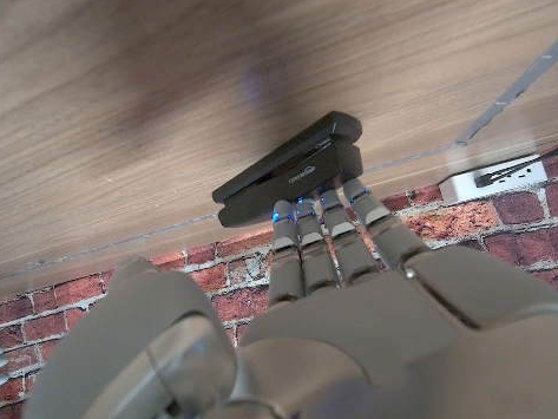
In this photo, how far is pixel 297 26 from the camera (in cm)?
10.1

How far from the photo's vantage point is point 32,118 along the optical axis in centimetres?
11.9

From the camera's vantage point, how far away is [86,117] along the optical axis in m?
0.12

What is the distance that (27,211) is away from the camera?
0.20m

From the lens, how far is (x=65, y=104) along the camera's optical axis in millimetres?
115

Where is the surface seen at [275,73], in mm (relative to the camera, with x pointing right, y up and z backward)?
(-1, 57, -121)

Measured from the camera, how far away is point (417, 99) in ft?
0.54

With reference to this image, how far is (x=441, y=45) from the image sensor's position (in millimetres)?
125

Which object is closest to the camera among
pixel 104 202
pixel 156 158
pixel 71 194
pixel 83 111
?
pixel 83 111

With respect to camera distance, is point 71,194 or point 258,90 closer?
point 258,90

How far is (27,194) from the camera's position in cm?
18.0

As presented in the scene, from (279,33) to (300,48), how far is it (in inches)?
0.48

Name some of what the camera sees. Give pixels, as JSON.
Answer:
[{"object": "stapler", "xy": [290, 174]}]

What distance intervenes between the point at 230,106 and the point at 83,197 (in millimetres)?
145

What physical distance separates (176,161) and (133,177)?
0.116 ft

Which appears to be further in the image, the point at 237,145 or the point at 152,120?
the point at 237,145

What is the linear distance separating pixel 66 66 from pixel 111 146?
0.06 meters

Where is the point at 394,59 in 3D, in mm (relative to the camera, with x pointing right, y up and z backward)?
(56, 66, -127)
